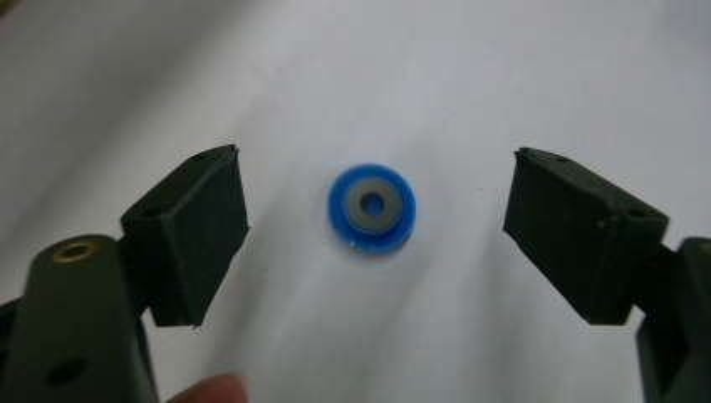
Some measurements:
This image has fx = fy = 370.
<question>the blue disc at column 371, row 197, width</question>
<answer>approx. 2.9 cm</answer>
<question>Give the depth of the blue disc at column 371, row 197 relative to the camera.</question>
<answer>approx. 12.3 cm</answer>
